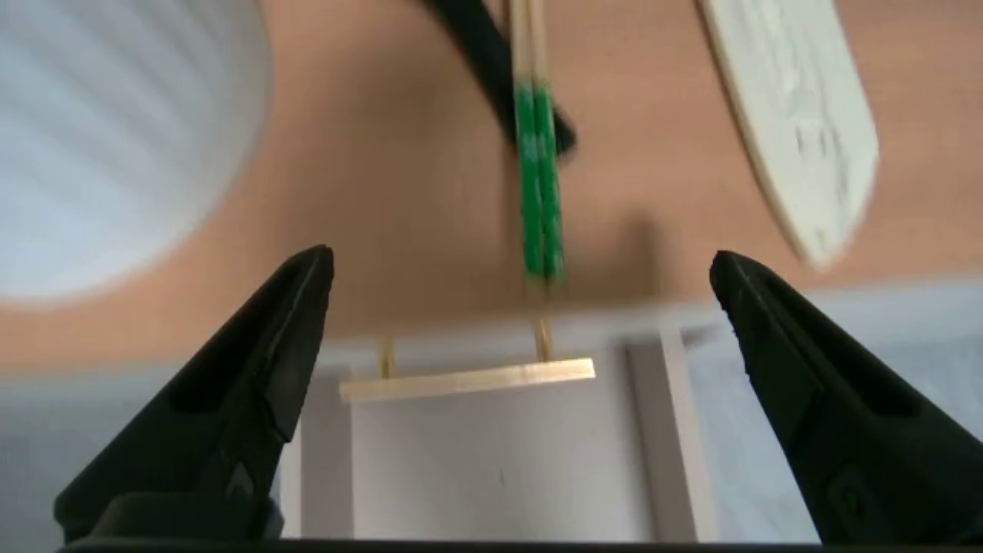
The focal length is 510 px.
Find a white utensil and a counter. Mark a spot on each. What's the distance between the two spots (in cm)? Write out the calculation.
White utensil: at (799, 125), depth ≈ 19.9 cm
Counter: at (384, 231), depth ≈ 20.5 cm
Offset in the image plane ≈ 17.1 cm
Depth offset = 20.5 − 19.9 = 0.6 cm
Total distance = √(offset in the image plane² + depth offset²) = √(17.1² + 0.6²) = 17.1 cm
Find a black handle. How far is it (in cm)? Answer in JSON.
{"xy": [490, 62], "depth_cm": 21.9}
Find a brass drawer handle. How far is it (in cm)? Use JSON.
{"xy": [467, 378], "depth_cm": 31.2}
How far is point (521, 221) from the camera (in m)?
0.20
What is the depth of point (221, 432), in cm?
7.5
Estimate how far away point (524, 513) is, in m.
0.53
